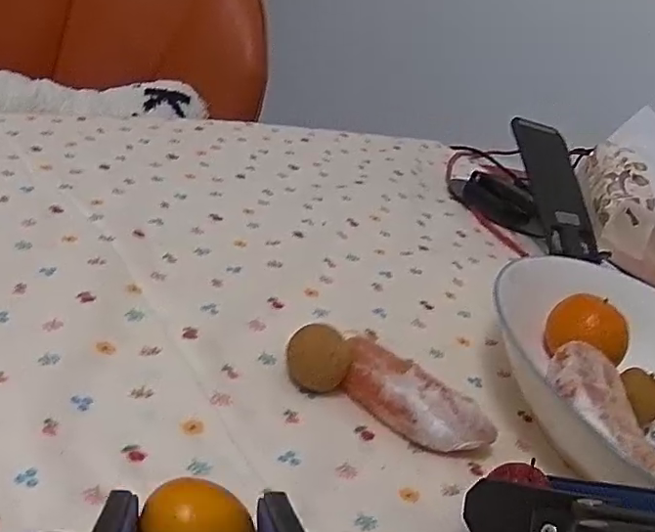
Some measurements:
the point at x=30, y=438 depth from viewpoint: 211 millimeters.
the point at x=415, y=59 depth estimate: 1403 millimeters.
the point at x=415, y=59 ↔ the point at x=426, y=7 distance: 108 millimeters.
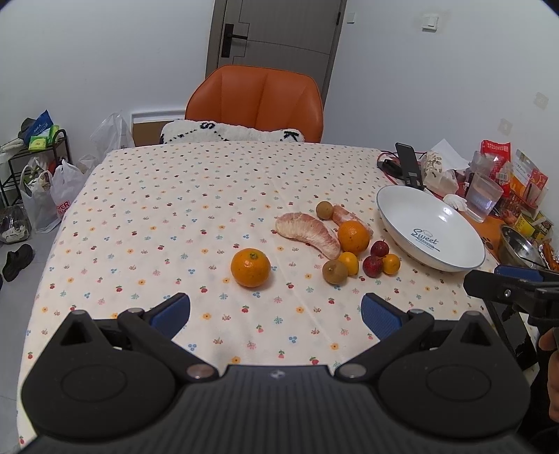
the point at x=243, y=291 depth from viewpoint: 254 millimeters.
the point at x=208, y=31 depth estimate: 1217 millimeters.
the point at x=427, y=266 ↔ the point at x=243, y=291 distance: 260 millimeters.
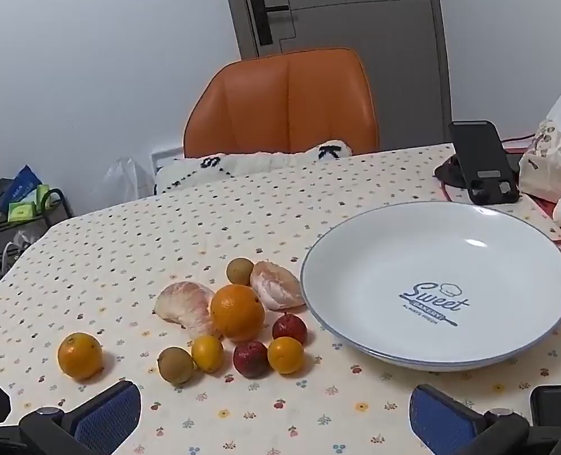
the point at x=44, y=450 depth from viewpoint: 63 millimeters.
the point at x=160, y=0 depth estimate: 1567 millimeters.
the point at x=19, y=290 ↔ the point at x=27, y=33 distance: 1700 millimeters.
